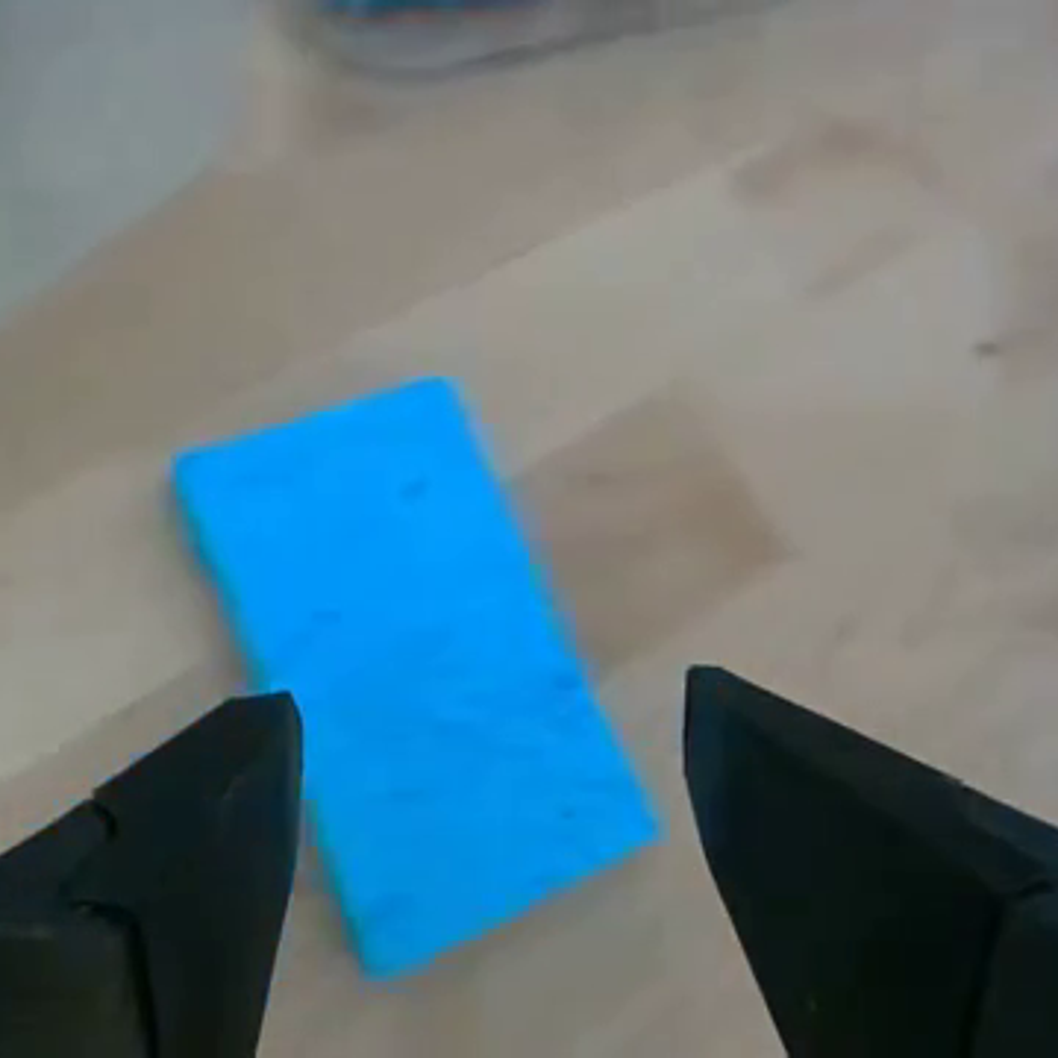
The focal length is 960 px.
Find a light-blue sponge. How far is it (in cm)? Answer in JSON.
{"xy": [468, 783], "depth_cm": 17.4}
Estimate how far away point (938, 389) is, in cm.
24.6
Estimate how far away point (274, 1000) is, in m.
0.17
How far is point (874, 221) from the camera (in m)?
0.26
